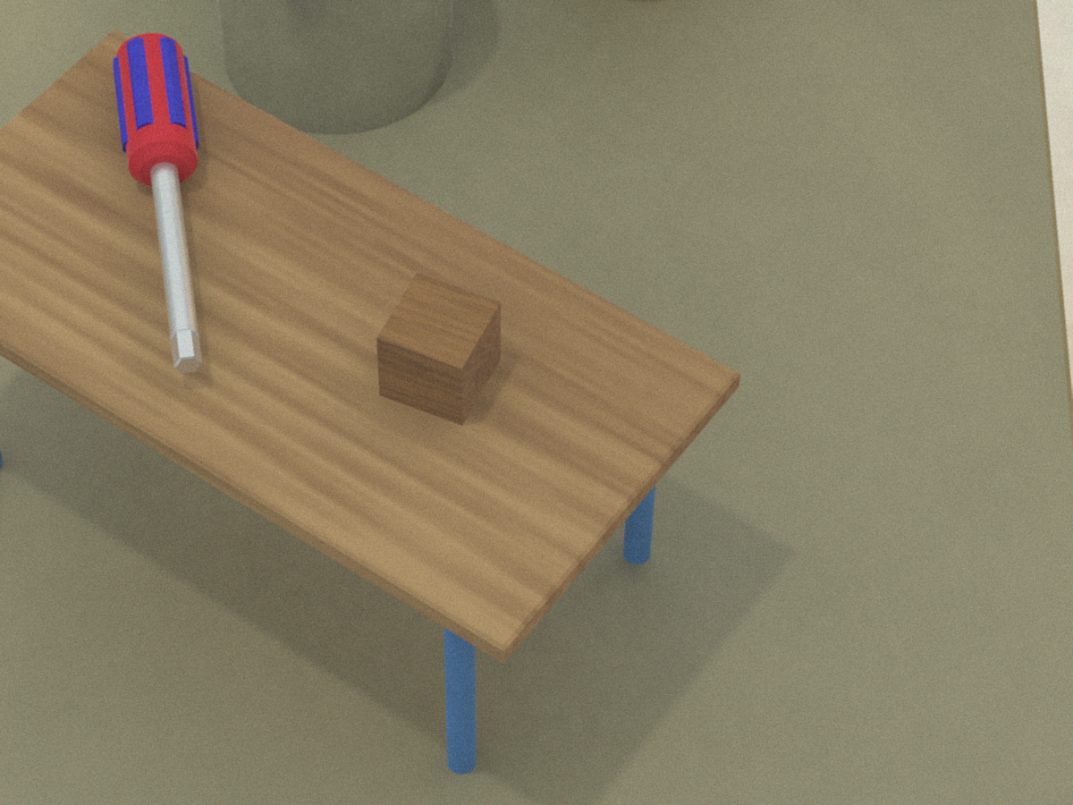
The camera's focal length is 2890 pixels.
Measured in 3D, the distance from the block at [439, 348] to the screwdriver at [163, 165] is 112mm.
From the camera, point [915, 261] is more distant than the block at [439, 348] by 180mm.
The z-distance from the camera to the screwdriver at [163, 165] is 837mm.
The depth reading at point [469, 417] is 802mm.
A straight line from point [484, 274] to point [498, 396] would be 45mm long.
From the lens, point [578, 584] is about 884mm away.
